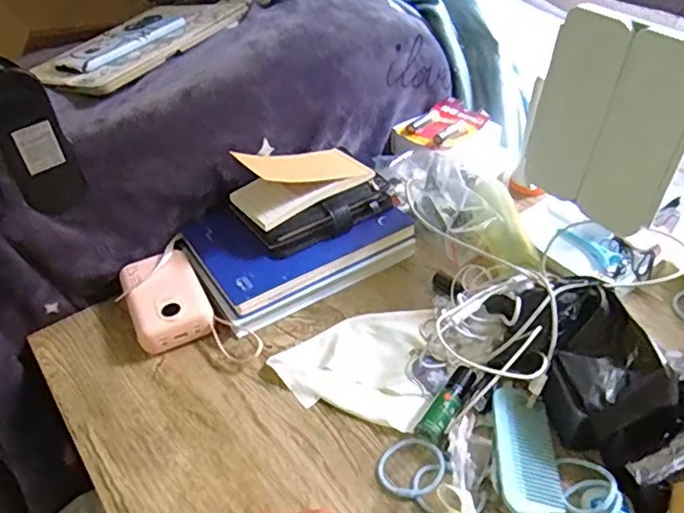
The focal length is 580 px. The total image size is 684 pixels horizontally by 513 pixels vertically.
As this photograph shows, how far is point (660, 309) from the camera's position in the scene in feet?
1.810

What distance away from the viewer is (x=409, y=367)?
509mm

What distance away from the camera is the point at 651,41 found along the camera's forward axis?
17.84 inches

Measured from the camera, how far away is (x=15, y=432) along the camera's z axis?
0.566 m

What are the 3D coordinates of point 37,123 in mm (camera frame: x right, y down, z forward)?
(-249, -108, 473)

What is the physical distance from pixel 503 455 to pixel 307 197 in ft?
0.974

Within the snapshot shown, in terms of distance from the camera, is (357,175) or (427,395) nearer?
(427,395)

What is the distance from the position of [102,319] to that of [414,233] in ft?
1.087

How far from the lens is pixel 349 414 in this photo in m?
0.483

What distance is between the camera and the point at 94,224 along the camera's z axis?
549 mm

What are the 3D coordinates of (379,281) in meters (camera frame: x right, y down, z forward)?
(0.039, 0.025, 0.598)

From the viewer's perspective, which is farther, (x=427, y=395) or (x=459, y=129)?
(x=459, y=129)

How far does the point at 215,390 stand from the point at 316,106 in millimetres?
329

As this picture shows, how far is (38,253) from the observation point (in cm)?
52.3

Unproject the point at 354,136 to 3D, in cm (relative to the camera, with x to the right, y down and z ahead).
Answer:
(1.5, -14.7, 71.5)

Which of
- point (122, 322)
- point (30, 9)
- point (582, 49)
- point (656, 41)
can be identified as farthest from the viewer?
point (30, 9)

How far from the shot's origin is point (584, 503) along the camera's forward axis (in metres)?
0.403

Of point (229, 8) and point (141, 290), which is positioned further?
point (229, 8)

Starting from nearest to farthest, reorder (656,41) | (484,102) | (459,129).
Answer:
1. (656,41)
2. (459,129)
3. (484,102)

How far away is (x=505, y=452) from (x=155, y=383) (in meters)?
0.301

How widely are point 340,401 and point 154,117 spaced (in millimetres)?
317

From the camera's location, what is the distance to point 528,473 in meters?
0.423

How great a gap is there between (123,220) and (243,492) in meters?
0.286
